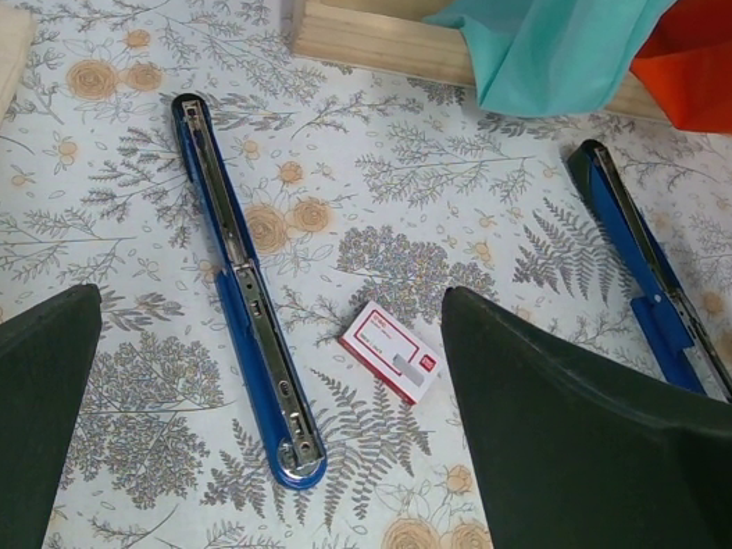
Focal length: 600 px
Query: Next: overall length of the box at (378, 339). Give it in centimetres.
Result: That's around 6.8 centimetres.
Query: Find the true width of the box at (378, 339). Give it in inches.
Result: 1.6 inches, roughly.
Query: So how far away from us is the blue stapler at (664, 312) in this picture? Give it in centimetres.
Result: Close to 46.2 centimetres.
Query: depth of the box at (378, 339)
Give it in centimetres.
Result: Maybe 41.8 centimetres.
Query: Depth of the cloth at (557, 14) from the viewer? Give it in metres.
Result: The camera is 0.447 metres from the cloth at (557, 14).
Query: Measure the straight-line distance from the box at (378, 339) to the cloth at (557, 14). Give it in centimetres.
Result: Close to 27.8 centimetres.
